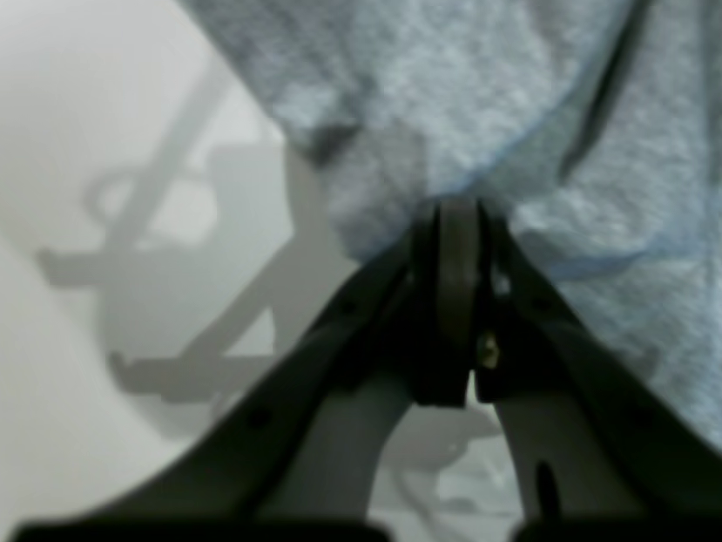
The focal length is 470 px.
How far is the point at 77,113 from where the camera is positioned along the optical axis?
0.497 feet

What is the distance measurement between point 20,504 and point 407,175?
196 millimetres

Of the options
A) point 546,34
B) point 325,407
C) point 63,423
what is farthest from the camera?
point 63,423

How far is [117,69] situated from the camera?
14.6cm

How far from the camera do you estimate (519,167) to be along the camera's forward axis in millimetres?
138

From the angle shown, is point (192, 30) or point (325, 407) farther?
point (192, 30)

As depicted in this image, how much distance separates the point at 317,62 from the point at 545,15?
0.215ft

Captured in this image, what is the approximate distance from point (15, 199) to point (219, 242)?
0.199 ft

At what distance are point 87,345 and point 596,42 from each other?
18.8 cm

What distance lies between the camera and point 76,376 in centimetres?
18.2

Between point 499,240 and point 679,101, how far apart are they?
0.264 ft

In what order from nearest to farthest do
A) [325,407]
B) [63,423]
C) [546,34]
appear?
1. [325,407]
2. [546,34]
3. [63,423]

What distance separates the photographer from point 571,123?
13.3 centimetres

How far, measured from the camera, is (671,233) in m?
0.134

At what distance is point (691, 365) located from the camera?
14.9 cm

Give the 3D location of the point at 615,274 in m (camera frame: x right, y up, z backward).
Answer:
(0.083, -0.001, -0.144)

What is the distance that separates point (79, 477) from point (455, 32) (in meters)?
0.205

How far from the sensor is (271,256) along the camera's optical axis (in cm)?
15.8

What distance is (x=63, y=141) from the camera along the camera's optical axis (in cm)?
15.5

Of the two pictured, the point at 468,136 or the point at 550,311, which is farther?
the point at 468,136

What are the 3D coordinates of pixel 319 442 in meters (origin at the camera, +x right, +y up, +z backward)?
(-0.005, -0.024, -0.068)

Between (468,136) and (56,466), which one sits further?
(56,466)

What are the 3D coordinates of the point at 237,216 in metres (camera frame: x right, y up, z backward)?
(-0.037, 0.017, -0.155)
